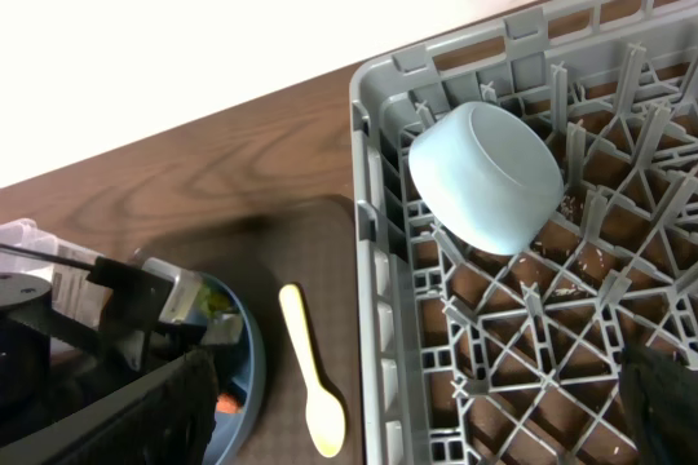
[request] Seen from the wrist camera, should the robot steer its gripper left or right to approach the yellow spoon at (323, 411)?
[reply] left
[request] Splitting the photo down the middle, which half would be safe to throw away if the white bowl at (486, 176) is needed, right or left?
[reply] left
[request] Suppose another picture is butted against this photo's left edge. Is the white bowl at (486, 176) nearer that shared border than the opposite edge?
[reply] no
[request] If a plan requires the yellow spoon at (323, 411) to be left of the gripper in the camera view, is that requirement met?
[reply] yes
